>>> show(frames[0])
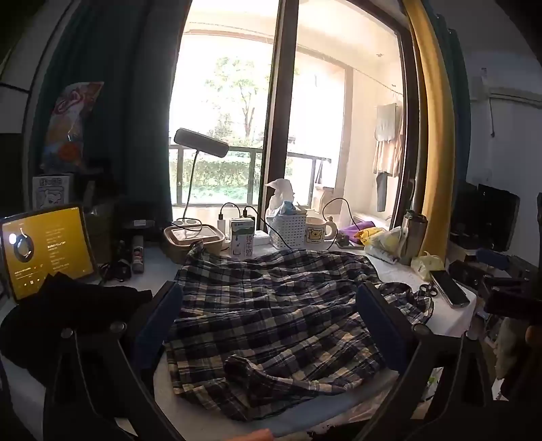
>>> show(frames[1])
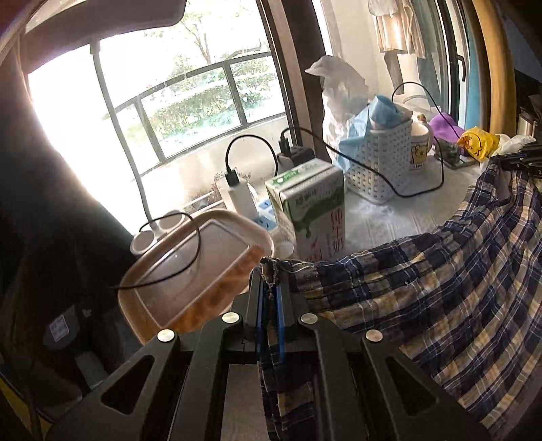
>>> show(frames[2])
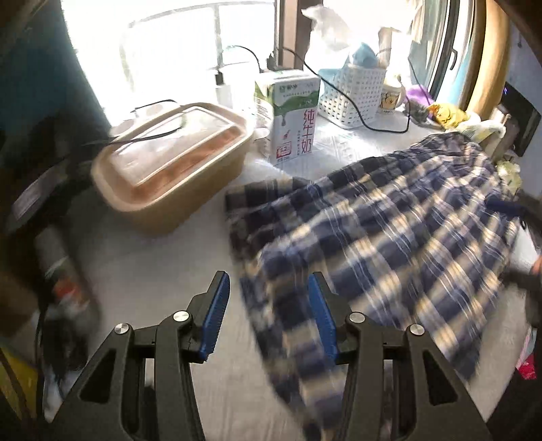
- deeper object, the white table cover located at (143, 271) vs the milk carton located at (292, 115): The milk carton
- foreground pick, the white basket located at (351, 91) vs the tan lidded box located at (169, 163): The tan lidded box
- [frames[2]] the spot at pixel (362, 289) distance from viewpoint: 6 inches
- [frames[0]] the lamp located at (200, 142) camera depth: 20 inches
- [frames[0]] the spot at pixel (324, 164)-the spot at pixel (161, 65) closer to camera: The spot at pixel (161, 65)
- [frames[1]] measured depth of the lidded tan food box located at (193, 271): 7 inches
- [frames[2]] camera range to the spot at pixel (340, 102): 10 inches
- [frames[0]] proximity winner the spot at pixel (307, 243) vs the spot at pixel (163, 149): The spot at pixel (163, 149)
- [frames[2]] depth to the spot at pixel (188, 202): 7 inches
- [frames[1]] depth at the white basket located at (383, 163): 9 inches
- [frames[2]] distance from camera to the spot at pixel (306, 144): 10 inches
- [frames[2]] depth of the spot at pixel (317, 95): 8 inches
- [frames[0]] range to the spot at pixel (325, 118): 86 inches
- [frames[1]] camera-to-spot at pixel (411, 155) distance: 10 inches
